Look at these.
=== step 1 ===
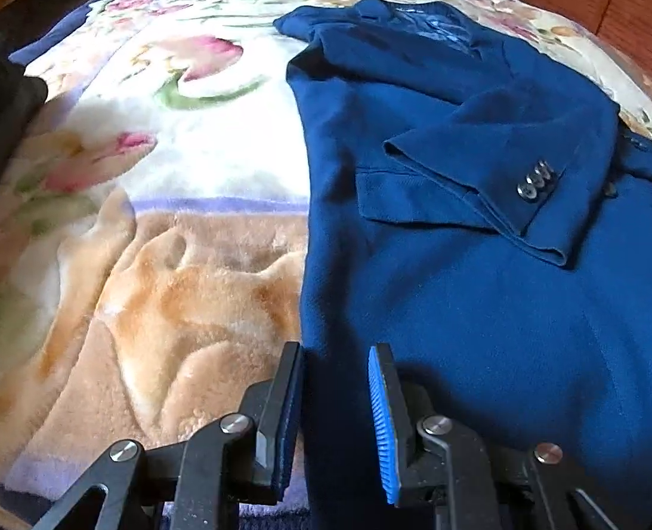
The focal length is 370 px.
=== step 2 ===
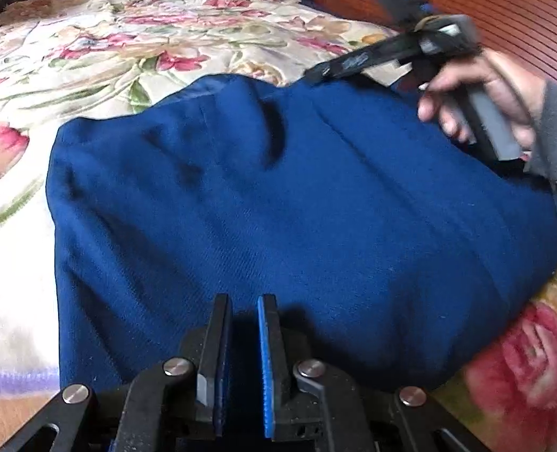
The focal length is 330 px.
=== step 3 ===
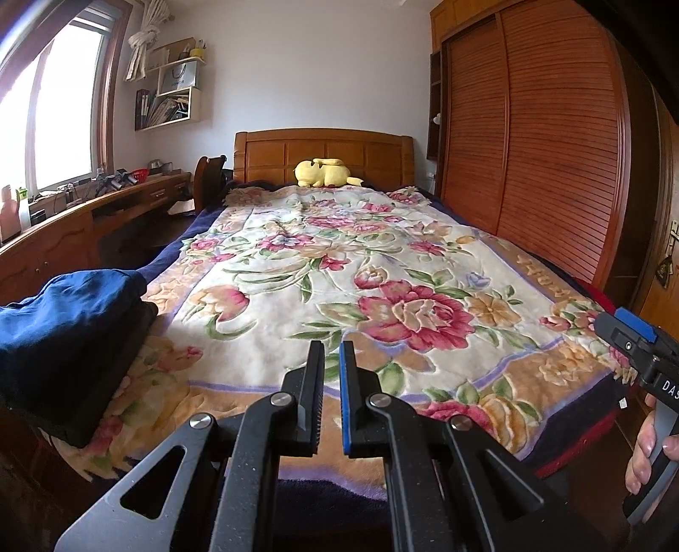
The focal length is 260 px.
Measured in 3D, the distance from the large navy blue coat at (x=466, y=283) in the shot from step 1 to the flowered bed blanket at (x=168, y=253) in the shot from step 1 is 5.4 inches.
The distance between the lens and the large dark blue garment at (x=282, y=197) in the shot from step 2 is 7.7 inches.
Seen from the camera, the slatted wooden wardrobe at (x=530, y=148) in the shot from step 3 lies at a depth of 30.9 inches.
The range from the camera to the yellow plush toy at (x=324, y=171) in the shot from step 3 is 65.3 inches.
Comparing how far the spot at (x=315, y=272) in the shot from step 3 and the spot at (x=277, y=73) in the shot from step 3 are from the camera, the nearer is the spot at (x=315, y=272) in the shot from step 3.
